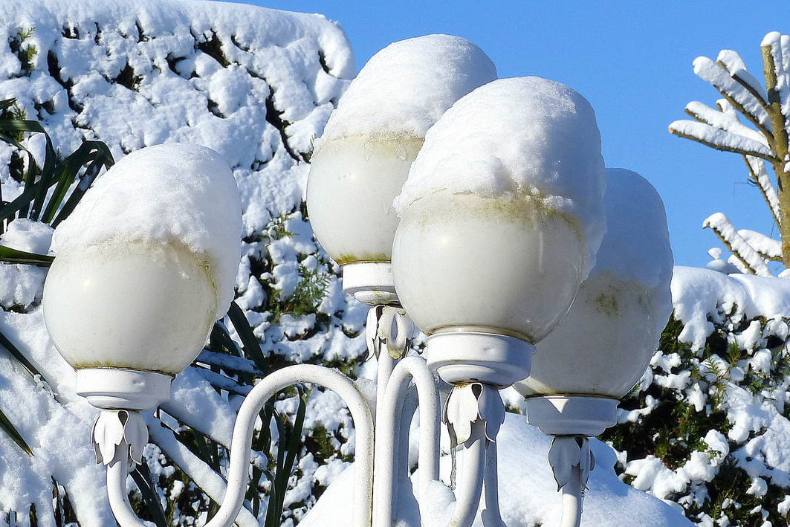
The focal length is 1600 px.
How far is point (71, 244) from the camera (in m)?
1.73
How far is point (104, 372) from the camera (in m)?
1.71
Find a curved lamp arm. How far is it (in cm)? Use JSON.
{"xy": [244, 463], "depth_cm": 174.5}
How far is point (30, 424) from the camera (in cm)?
200.2
